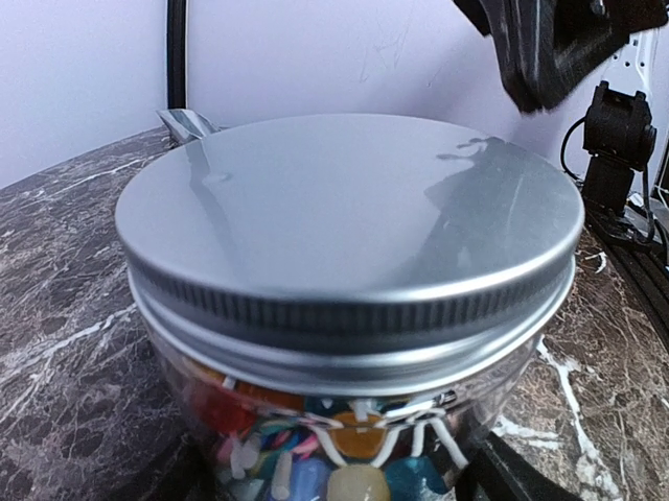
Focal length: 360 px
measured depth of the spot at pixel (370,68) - 57 centimetres
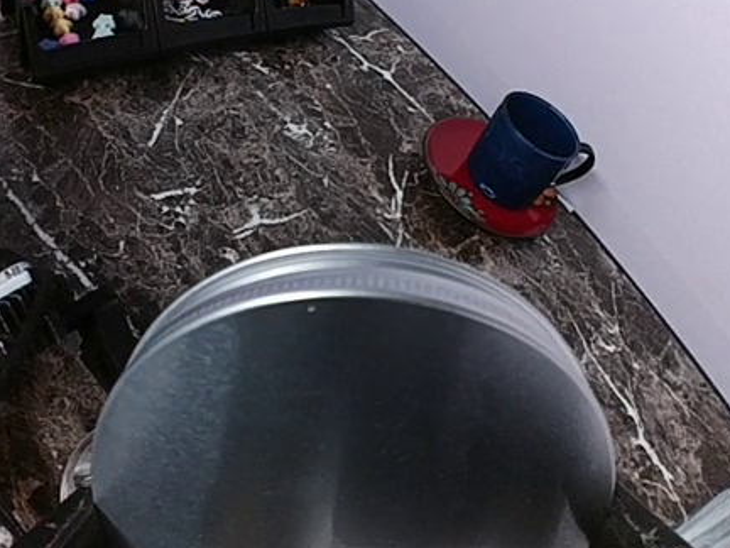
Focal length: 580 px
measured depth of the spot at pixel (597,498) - 8 centimetres
